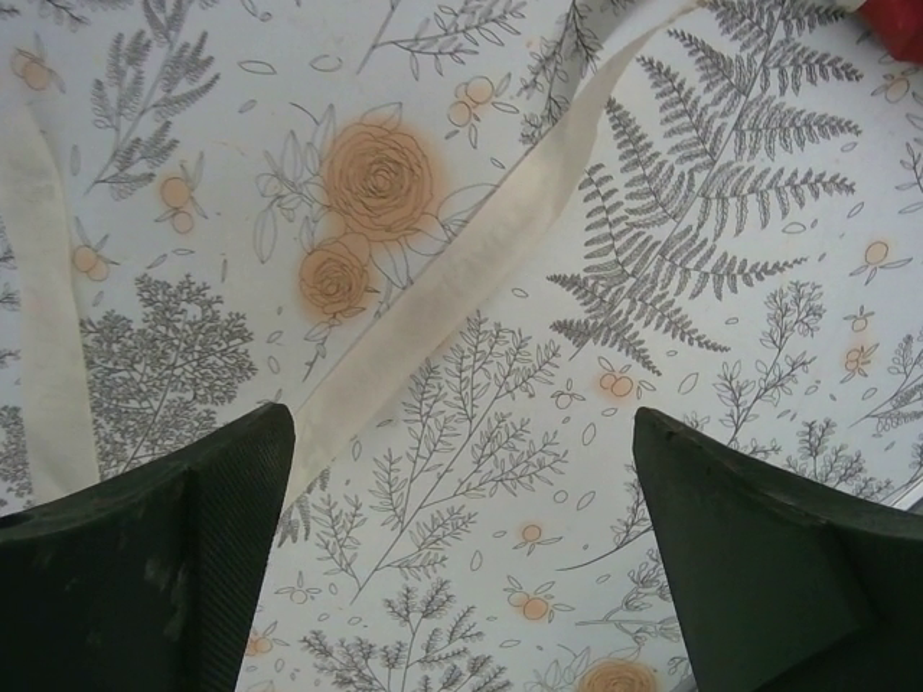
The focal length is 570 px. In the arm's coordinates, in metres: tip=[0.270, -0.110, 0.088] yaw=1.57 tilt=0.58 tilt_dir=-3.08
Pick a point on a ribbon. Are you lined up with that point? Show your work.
Ribbon: at (462, 273)
Where the gripper would land: (472, 335)
Gap right in the picture ≈ -0.003 m
Gap up in the picture ≈ 0.026 m
Picture right, in the arm's axes = (cos(yaw), sin(yaw)) = (cos(1.57), sin(1.57)) = (0.001, 1.000)
Picture up, in the arm's axes = (-sin(yaw), cos(yaw)) = (-1.000, 0.001)
Move = gap right · picture right + gap up · picture up = -0.003 · (0.001, 1.000) + 0.026 · (-1.000, 0.001) = (-0.026, -0.003) m
New position = tip + move = (0.270, -0.110) + (-0.026, -0.003) = (0.244, -0.113) m
Length of the move = √((-0.026)² + (-0.003)²) = 0.026 m
Lined up (within 0.02 m)? 0.026 ≥ 0.02, so no
